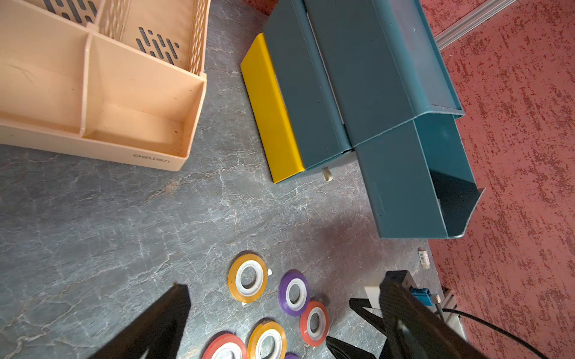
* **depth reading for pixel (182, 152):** 9.3 inches
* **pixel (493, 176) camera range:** 22.8 inches
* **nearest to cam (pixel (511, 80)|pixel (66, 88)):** pixel (66, 88)
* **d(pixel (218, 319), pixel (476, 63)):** 34.7 inches
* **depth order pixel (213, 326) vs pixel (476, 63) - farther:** pixel (476, 63)
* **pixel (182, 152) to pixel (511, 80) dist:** 32.6 inches
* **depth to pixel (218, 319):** 9.3 inches
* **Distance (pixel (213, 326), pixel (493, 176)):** 30.8 inches
